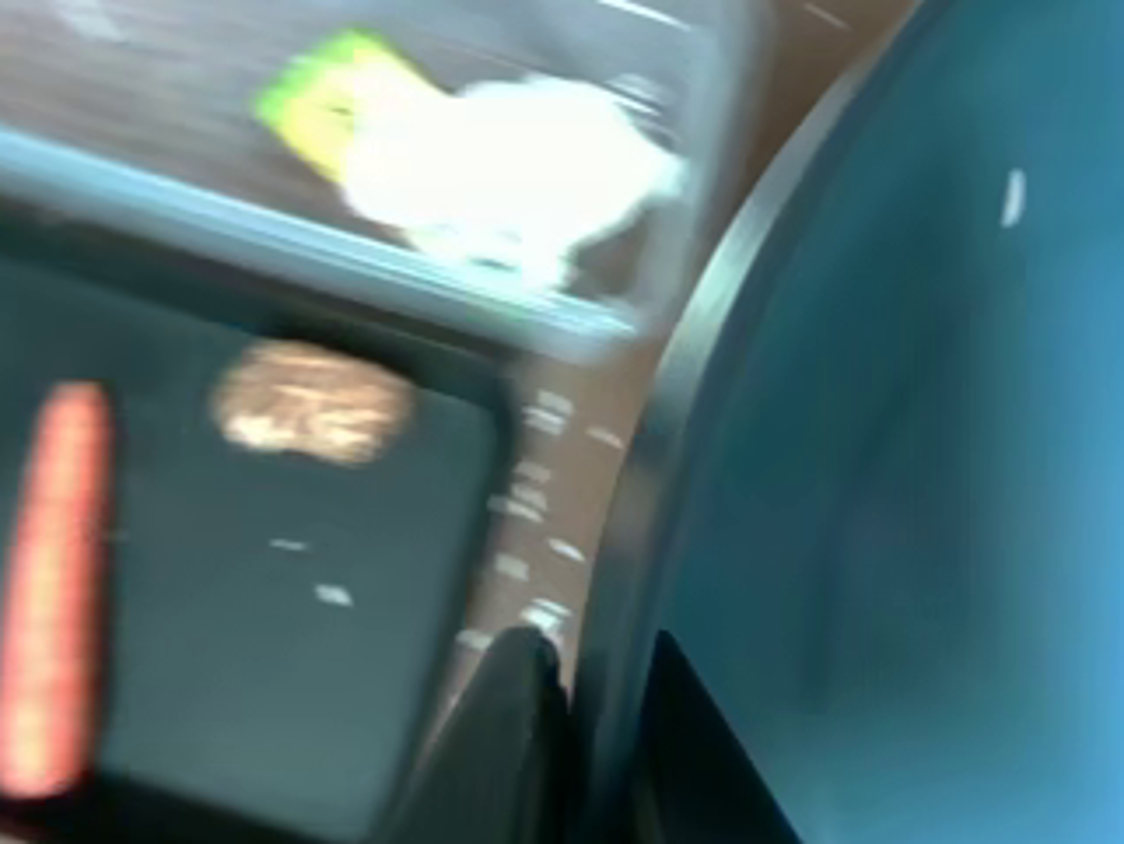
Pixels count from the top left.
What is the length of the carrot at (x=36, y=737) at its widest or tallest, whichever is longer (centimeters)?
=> close to 13.5 centimeters
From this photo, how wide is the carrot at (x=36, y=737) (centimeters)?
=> 3.0 centimeters wide.
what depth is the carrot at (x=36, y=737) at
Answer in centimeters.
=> Estimated at 36.1 centimeters.
